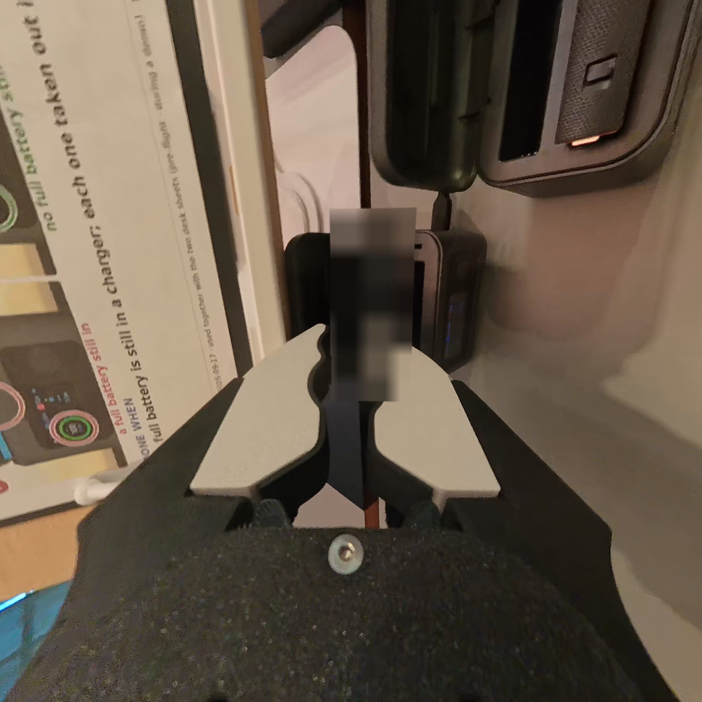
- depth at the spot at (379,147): 85 millimeters
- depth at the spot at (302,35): 203 millimeters
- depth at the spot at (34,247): 106 millimeters
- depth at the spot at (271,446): 72 millimeters
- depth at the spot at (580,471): 149 millimeters
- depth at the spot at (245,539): 50 millimeters
